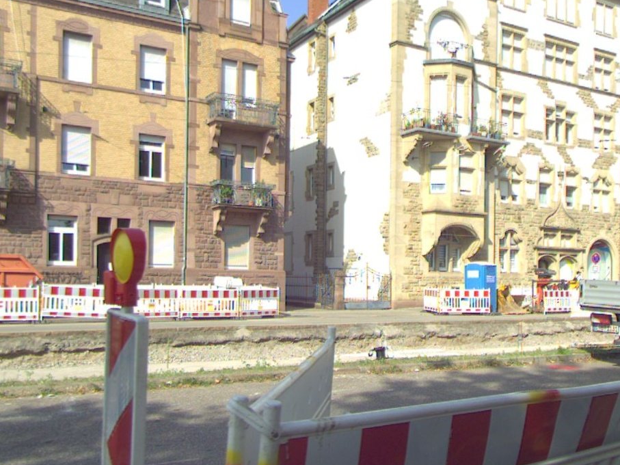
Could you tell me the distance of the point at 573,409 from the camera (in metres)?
6.96

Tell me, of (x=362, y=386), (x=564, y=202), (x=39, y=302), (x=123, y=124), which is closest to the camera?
(x=362, y=386)

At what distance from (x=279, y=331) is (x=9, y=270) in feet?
30.4

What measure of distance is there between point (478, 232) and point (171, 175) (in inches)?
626

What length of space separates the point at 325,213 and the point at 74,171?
15946mm

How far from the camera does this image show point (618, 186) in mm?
42125

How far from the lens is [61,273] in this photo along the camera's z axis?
84.6 feet

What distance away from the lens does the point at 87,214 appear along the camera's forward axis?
87.0 feet

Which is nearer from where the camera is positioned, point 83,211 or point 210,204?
point 83,211

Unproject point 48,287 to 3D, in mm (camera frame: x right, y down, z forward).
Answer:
(-7929, 1621, 20642)

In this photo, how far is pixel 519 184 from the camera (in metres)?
37.9

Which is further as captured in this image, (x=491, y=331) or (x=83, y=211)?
(x=83, y=211)

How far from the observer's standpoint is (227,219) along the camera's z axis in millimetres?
29333

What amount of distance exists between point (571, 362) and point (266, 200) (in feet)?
68.2

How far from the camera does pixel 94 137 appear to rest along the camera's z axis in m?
26.8

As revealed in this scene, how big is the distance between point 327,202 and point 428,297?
11005 millimetres

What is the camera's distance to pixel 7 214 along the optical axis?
2519cm

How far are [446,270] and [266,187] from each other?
35.8ft

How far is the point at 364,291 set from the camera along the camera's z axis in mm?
34890

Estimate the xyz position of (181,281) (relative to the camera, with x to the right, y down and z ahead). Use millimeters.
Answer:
(-4917, 1824, 25947)

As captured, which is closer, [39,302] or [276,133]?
[39,302]

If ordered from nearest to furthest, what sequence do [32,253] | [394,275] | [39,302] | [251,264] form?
[39,302] < [32,253] < [251,264] < [394,275]

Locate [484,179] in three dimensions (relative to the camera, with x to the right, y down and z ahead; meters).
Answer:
(9.44, -2.73, 36.20)
